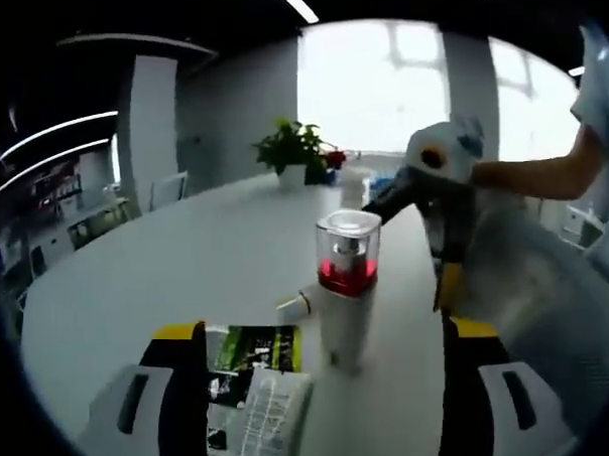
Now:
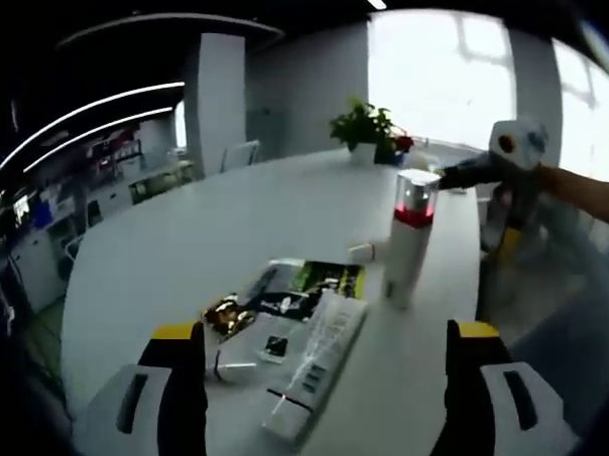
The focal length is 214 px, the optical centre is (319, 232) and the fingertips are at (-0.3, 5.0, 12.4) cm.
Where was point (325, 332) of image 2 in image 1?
[261, 425]
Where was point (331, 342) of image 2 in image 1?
[269, 438]
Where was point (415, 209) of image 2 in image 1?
[350, 270]
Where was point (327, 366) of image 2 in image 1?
out of view
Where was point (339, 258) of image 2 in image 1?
[269, 319]
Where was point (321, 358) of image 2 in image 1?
out of view
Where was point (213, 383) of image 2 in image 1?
out of view
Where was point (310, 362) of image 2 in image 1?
out of view
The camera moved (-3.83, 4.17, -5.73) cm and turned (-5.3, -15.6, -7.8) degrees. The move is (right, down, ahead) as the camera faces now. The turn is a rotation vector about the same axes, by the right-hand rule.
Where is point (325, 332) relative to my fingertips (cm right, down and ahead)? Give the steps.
In image 1: (261, 425)
Lens distortion: too large to triangulate
Depth ≈ 20.1 cm
Right of the camera ≈ 0.6 cm
Down from the camera ≈ 10.2 cm
Offset = (right, down, depth) - fingertips = (0.6, 10.2, 20.1) - (-0.3, 5.0, 12.4) = (0.9, 5.2, 7.7) cm
If I closed now, would that point be between the fingertips? no
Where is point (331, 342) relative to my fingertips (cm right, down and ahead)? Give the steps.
In image 1: (269, 438)
Lens distortion: too large to triangulate
Depth ≈ 18.7 cm
Right of the camera ≈ 1.2 cm
Down from the camera ≈ 10.6 cm
Offset = (right, down, depth) - fingertips = (1.2, 10.6, 18.7) - (-0.3, 5.0, 12.4) = (1.5, 5.6, 6.3) cm
If I closed now, would that point be between the fingertips? no
